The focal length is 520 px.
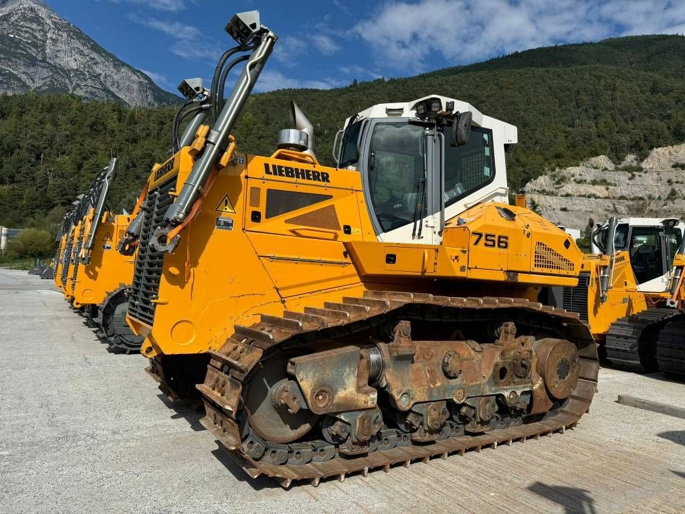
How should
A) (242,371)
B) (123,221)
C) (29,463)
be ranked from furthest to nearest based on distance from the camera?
(123,221) → (29,463) → (242,371)

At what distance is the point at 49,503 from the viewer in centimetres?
368

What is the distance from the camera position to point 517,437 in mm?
5234

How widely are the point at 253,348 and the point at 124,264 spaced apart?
9515mm

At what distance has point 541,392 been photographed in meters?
5.59

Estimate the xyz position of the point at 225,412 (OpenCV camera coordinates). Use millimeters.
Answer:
(-889, 1184, 3945)

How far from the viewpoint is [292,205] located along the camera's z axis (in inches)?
192

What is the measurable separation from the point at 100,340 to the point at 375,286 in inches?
340

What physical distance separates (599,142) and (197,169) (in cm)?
8660

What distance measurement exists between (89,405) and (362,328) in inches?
154

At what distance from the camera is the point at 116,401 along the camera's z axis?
21.3ft

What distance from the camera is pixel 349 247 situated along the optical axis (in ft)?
16.3

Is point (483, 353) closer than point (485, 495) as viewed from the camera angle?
No

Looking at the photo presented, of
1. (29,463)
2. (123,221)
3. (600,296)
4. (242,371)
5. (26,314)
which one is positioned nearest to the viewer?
(242,371)

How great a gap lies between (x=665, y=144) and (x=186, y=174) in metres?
86.5

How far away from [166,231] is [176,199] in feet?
0.91

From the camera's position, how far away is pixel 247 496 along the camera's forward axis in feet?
12.6

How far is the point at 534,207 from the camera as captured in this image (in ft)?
209

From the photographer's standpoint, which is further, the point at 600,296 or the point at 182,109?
the point at 600,296

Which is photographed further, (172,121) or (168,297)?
(172,121)

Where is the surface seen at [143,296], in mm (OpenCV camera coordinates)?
(-1804, 355, 4699)

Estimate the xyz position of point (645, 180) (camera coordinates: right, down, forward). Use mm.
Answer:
(40024, -10105, 68375)

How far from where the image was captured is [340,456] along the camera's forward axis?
14.2 feet
